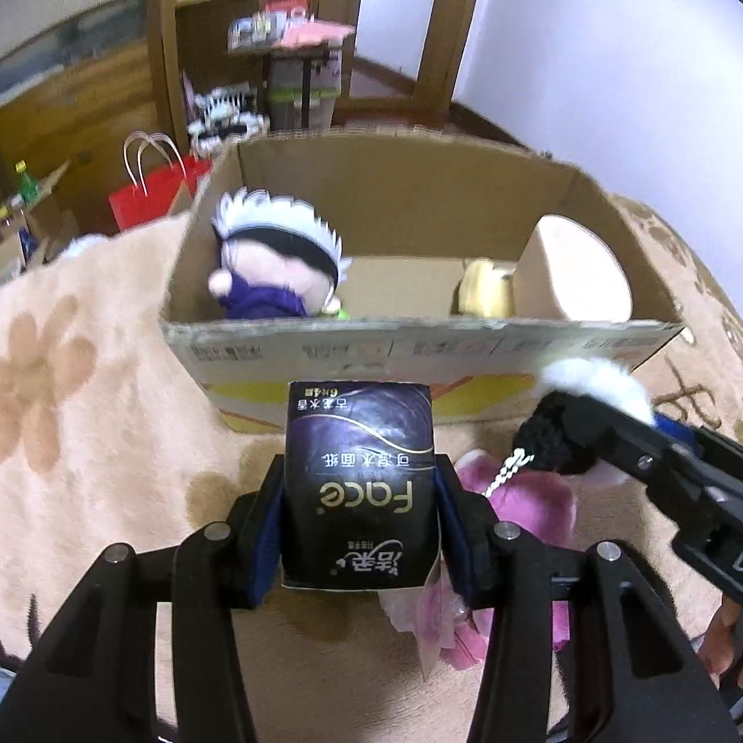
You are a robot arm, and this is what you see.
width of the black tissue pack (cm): 4.3
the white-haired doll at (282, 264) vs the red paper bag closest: white-haired doll
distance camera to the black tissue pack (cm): 9.2
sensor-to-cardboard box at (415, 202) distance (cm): 22.2
